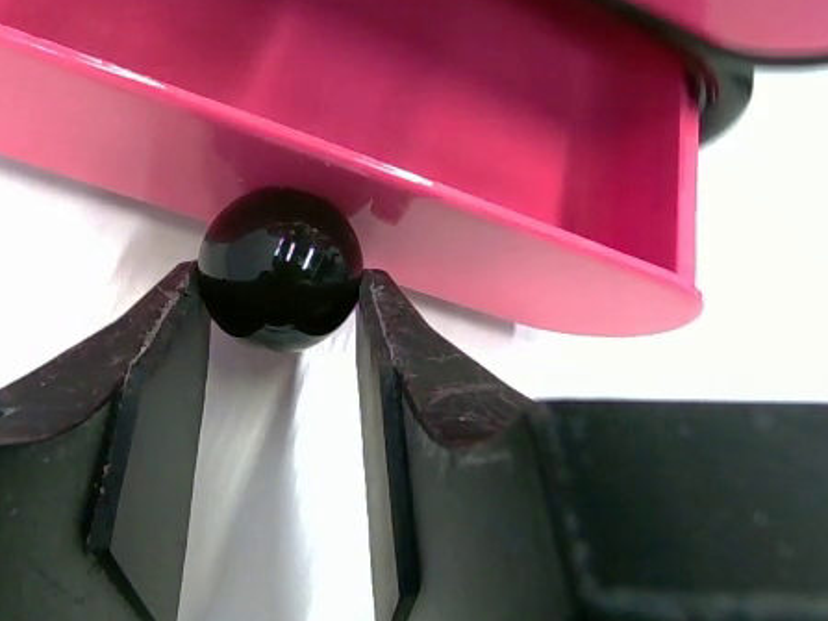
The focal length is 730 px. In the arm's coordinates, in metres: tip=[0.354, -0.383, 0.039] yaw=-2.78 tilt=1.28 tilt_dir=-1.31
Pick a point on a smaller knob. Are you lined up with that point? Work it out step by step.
Smaller knob: pixel (280, 253)
Spot straight below the gripper: (284, 285)
Offset right in the picture ~ -0.009 m
Offset up in the picture ~ -0.002 m
Picture right, in the arm's axes = (cos(yaw), sin(yaw)) = (cos(-2.78), sin(-2.78)) = (-0.935, -0.354)
Picture up, in the arm's axes = (-sin(yaw), cos(yaw)) = (0.354, -0.935)
Move = offset right * picture right + offset up * picture up = -0.009 * (-0.935, -0.354) + (-0.002) * (0.354, -0.935) = (0.008, 0.005) m
New position = tip + move = (0.354, -0.383) + (0.008, 0.005) = (0.362, -0.378) m
Distance to move = sqrt(0.008**2 + 0.005**2) = 0.009 m
Lined up (within 0.02 m)? 0.009 < 0.02, so yes
